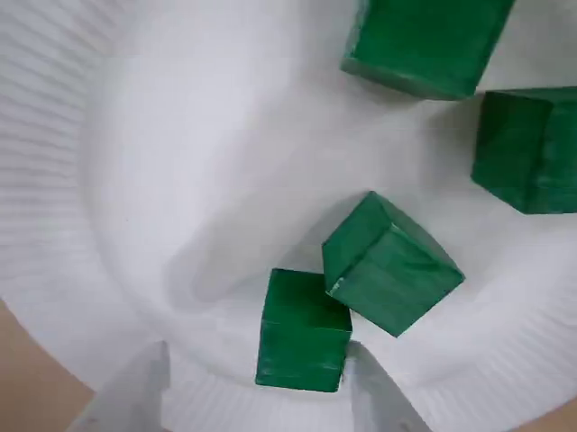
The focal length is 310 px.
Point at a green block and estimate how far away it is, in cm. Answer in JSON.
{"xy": [305, 326], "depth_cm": 7.8}
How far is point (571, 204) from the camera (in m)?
0.061
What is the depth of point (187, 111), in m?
0.080
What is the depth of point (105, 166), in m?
0.086
